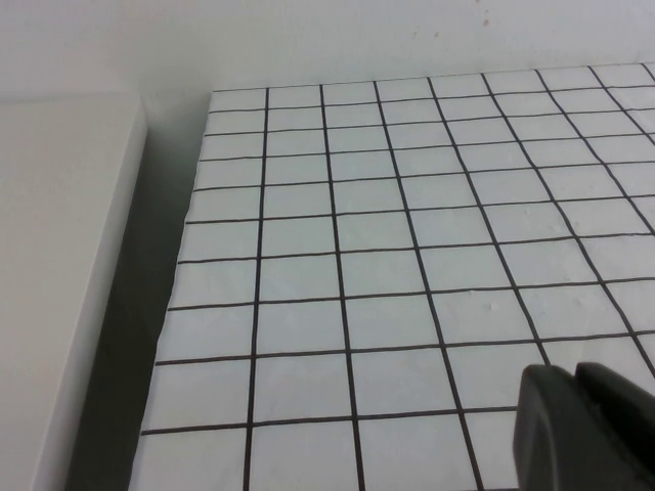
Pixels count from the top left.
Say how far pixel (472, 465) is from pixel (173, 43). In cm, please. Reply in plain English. The actual distance between pixel (472, 465) and pixel (173, 43) is close to 44.2 cm.
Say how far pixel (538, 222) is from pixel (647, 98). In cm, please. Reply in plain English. The actual distance between pixel (538, 222) and pixel (647, 98) is close to 21.4 cm.
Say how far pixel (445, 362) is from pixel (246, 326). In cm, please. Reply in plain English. The actual distance between pixel (445, 362) and pixel (246, 326) is close to 11.1 cm.
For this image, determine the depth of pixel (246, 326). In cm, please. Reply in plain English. In camera coordinates, pixel (246, 326) has a depth of 34.6 cm.
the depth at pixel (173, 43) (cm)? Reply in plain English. From the lens, pixel (173, 43) is about 55.2 cm away.
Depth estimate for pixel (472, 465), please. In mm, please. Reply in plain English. From the viewpoint of this photo, pixel (472, 465) is 276 mm away.
